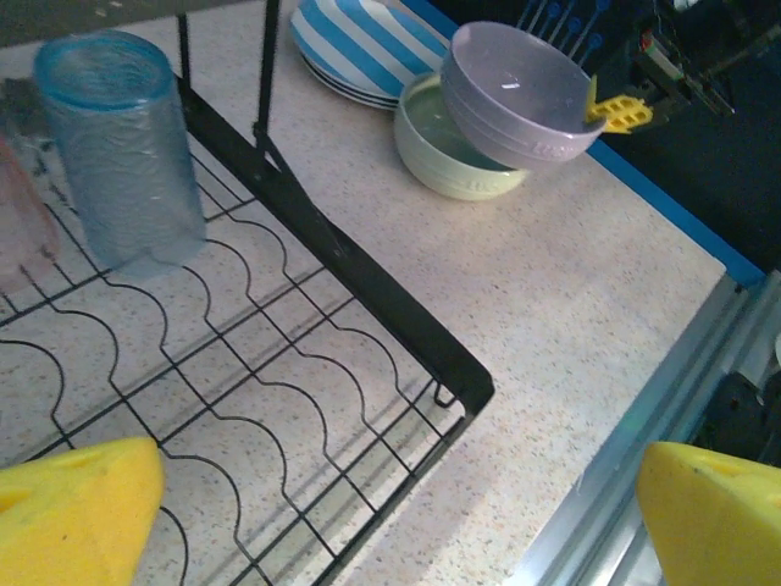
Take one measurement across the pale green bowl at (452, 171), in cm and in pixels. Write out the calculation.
True span ≈ 13.7 cm
Edges: (400, 98), (493, 198)
Span in the image = √((493 - 400)² + (198 - 98)²) = 137 px
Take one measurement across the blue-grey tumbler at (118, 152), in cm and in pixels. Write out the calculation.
True span ≈ 7.4 cm
Edges: (64, 170), (186, 130)
Span in the image = √((186 - 64)² + (170 - 130)²) = 128 px
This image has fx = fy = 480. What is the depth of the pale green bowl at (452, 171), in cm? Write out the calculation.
Distance from the camera = focal length × true span / span in the image = 480 × 13.7 / 137 = 48.0 cm
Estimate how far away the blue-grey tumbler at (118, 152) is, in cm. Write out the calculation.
Distance from the camera = focal length × true span / span in the image = 480 × 7.4 / 128 = 27.8 cm
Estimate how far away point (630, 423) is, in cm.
41.5
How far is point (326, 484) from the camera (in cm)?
32.1
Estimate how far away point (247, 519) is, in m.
0.297
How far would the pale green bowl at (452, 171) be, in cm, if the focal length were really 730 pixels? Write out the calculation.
Distance from the camera = focal length × true span / span in the image = 730 × 13.7 / 137 = 73.0 cm
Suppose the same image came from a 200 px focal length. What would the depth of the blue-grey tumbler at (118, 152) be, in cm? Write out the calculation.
Distance from the camera = focal length × true span / span in the image = 200 × 7.4 / 128 = 11.6 cm
